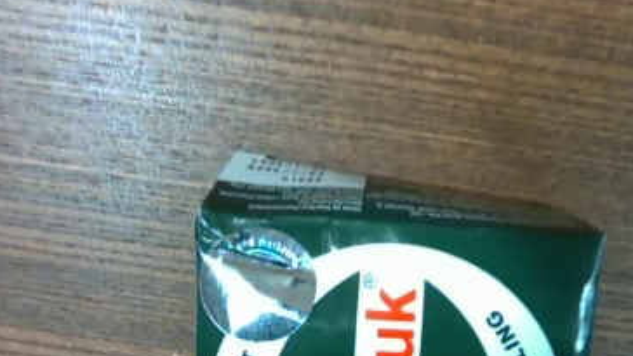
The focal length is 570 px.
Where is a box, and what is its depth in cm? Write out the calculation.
Pixel: (393, 311)
Opposite edges: (198, 335), (589, 339)
Apparent size = √((589 - 198)² + (339 - 335)²) = 391 px
Real size ≈ 6.1 cm
Depth = focal length · real size / apparent size = 570 · 6.1 / 391 = 8.9 cm
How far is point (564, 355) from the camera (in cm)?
8.7
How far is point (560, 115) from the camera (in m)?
0.109
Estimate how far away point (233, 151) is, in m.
0.111
